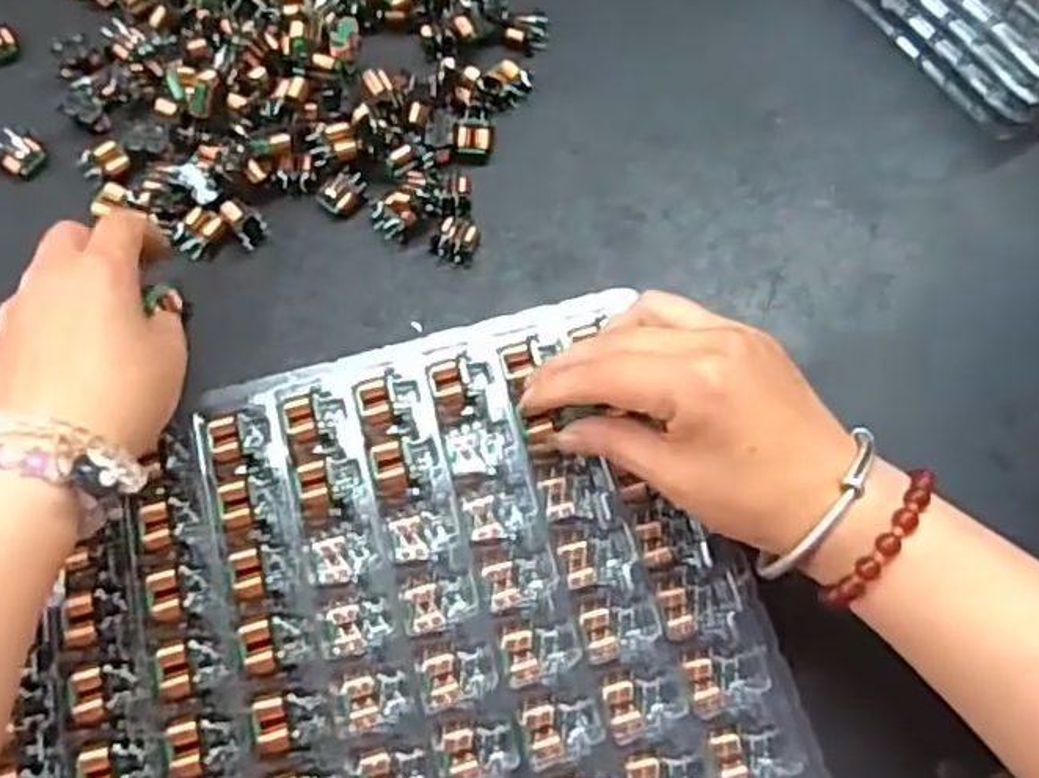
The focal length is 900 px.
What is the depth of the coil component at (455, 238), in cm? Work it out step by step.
Opposite edges: (429, 241), (480, 241)
Actual span ≈ 2.5 cm
Apparent span = 480 − 429 = 51 px
Depth = focal length × actual span / apparent span = 900 × 2.5 / 51 = 44.1 cm
